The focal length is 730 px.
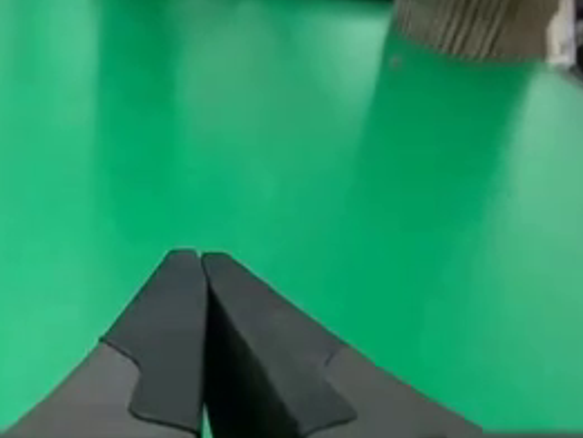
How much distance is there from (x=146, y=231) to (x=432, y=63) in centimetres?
33.4

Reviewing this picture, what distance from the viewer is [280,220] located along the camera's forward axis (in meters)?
0.411

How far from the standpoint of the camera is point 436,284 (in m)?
0.397

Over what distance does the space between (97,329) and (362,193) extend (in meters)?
0.195

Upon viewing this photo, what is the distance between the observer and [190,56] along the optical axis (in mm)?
548

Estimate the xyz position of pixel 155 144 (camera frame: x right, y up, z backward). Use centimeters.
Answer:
(-8.5, 4.7, -44.7)

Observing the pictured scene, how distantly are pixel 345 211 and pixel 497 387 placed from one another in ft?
0.421

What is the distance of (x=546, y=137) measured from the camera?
0.552 metres

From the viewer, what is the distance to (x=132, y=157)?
0.428m

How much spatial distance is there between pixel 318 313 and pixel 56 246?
0.133 meters

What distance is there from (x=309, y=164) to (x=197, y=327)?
38.6 cm

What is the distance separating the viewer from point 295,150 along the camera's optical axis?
1.552 ft

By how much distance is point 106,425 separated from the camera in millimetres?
59

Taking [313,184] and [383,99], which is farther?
[383,99]

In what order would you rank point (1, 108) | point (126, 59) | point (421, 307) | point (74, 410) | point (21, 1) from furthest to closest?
point (21, 1), point (126, 59), point (1, 108), point (421, 307), point (74, 410)

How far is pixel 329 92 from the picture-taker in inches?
21.41

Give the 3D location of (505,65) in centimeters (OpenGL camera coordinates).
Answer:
(17.2, 12.8, -64.1)

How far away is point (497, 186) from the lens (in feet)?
1.596

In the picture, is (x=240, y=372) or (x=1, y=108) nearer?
(x=240, y=372)

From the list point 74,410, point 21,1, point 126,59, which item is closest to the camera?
point 74,410

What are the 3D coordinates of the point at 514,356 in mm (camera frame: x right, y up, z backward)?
(99, -62, -367)

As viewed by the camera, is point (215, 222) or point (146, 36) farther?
point (146, 36)

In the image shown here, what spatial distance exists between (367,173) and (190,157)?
110 millimetres
